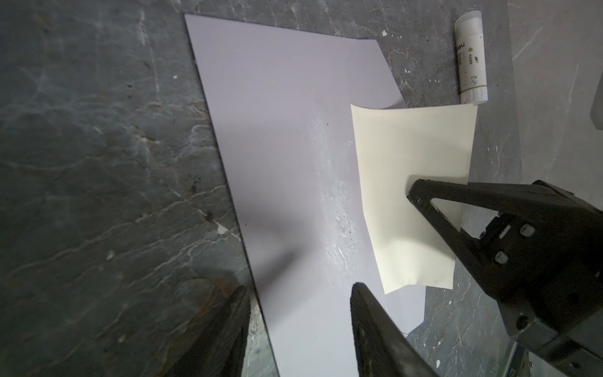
Query: hey which is further back, the surface at (x=352, y=61) or the surface at (x=501, y=144)
Result: Measured from the camera, the farther of the surface at (x=352, y=61) and the surface at (x=501, y=144) is the surface at (x=501, y=144).
Query: I need to know if the surface at (x=195, y=216) is closer than 3.9 centimetres to the camera.
Result: No
Query: Of the surface at (x=196, y=358) and the surface at (x=480, y=253), which one is farther from the camera?
Result: Between the surface at (x=480, y=253) and the surface at (x=196, y=358), the one lying at greater depth is the surface at (x=480, y=253).
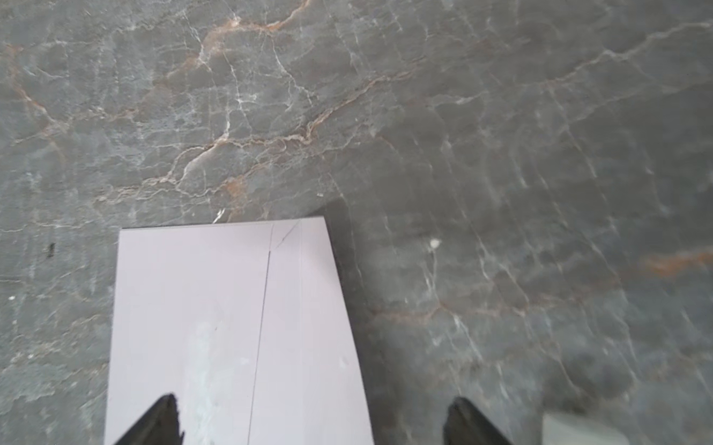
Query: hey which is further back, the surface at (x=452, y=415) or the surface at (x=621, y=111)
Result: Measured from the camera, the farther of the surface at (x=452, y=415) and the surface at (x=621, y=111) is the surface at (x=621, y=111).
Query: I need to know if the surface at (x=550, y=203) is closer than 6.9 centimetres to the camera.
Result: No
Query: Of the surface at (x=138, y=388) and the surface at (x=8, y=16), which one is farther from the camera?
Result: Between the surface at (x=8, y=16) and the surface at (x=138, y=388), the one lying at greater depth is the surface at (x=8, y=16).
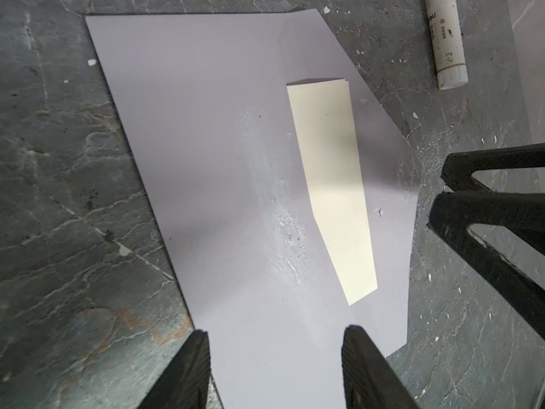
Query: hey which is further back, the surface at (x=520, y=72) or the surface at (x=277, y=318)
Result: Measured from the camera, the farther of the surface at (x=520, y=72) and the surface at (x=277, y=318) is the surface at (x=520, y=72).
Query: I need to know if the surface at (x=527, y=117) is closer than 90 centimetres to the camera.
Result: Yes
Query: Of the surface at (x=12, y=307) and the surface at (x=398, y=394), which one is farther from the camera?
Result: Between the surface at (x=398, y=394) and the surface at (x=12, y=307), the one lying at greater depth is the surface at (x=12, y=307).
